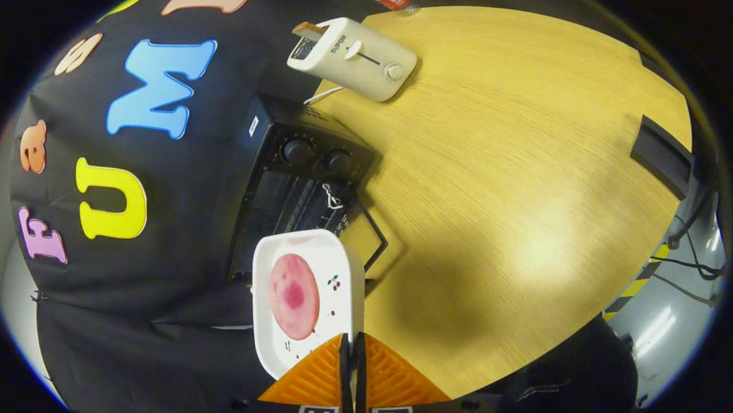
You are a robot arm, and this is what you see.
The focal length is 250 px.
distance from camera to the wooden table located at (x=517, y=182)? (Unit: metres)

0.209 m

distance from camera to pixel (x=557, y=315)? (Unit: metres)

0.140 m

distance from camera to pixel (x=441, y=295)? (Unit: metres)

0.242 m

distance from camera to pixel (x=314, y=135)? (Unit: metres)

0.276 m

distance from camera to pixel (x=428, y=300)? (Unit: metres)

0.254 m

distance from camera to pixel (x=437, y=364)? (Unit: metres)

0.211 m

